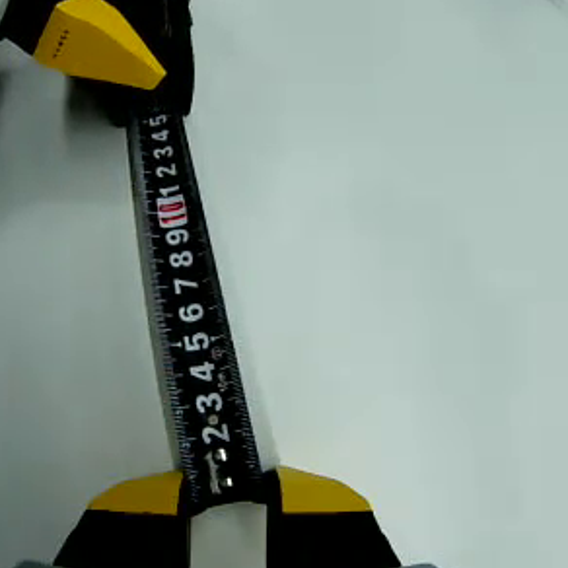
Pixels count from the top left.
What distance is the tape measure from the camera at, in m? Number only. 0.118
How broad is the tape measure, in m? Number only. 0.022
